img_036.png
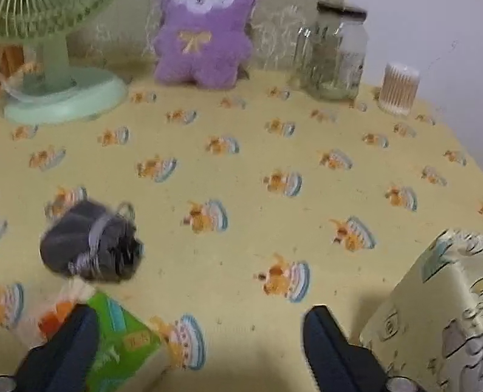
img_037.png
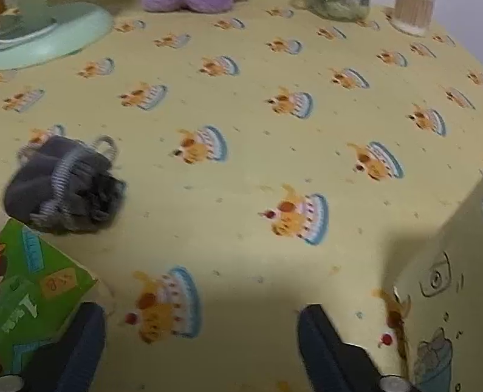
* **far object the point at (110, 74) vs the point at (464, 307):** point at (110, 74)
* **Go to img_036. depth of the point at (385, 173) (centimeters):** 37
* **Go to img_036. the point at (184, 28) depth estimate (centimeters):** 47
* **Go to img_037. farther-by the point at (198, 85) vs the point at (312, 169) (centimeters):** 7
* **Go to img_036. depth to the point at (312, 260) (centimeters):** 26
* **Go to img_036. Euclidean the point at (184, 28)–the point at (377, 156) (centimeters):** 30
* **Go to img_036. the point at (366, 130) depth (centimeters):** 45
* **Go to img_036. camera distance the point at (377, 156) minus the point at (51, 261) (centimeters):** 19
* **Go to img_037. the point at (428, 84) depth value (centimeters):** 33
